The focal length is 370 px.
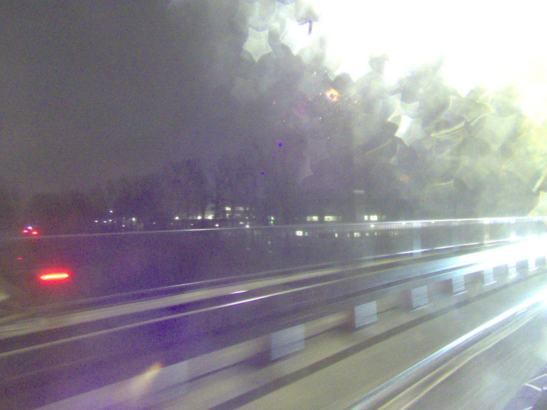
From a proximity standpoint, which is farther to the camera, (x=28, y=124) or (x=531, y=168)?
(x=531, y=168)

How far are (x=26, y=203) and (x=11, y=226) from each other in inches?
9.2

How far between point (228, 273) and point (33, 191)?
190 feet

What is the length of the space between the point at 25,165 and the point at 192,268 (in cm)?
6496

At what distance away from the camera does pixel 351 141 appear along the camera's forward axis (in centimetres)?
960

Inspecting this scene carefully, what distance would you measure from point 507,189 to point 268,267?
44.0 meters

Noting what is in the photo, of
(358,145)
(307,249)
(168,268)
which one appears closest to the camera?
(307,249)

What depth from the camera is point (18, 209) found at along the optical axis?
324 cm

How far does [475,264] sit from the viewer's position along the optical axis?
19.6 ft

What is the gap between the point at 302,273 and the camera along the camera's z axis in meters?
62.7

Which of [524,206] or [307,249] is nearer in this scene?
[307,249]

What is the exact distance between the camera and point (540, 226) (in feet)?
57.7

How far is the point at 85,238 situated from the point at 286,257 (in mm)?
3999

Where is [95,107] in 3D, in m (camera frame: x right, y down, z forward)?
(-0.81, -0.43, 1.62)

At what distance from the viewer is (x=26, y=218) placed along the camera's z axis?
10.6 feet

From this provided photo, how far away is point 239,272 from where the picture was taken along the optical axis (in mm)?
61016

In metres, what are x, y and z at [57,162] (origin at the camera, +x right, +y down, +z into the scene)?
(-2.12, -0.40, 3.44)

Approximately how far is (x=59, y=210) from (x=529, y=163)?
88468 millimetres

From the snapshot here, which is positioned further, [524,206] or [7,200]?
[524,206]

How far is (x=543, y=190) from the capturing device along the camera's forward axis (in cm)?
6917

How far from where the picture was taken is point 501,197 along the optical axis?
2790 inches

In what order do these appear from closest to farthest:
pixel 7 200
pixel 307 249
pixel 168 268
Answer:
pixel 7 200 < pixel 307 249 < pixel 168 268

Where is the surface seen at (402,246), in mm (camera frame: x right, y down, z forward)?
(3522, 1115, 10507)
